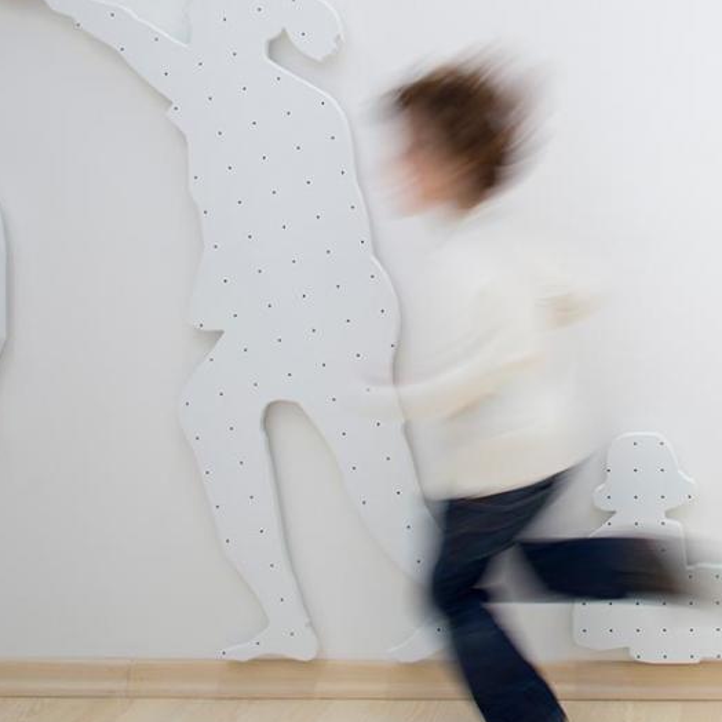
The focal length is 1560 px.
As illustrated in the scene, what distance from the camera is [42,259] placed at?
231 cm

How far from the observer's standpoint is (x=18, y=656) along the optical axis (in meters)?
2.36

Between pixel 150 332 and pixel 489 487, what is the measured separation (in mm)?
608

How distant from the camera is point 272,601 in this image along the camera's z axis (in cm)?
227

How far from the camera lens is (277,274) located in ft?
7.35

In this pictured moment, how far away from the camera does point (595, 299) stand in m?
2.05

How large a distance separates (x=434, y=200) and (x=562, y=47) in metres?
0.35

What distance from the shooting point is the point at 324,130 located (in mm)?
2210

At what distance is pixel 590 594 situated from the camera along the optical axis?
2052 millimetres

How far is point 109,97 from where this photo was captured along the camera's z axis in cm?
228

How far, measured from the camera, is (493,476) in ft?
6.47

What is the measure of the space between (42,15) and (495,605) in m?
1.09

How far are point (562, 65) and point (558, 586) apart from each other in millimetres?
722

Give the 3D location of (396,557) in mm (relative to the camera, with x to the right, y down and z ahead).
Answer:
(51, 283, 2249)

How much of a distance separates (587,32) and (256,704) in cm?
108

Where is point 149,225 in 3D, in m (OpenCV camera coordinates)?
(-0.31, -0.20, 2.28)

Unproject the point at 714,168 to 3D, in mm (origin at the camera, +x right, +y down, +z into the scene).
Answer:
(494, -269, 2183)

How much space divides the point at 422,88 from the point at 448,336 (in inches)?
15.4
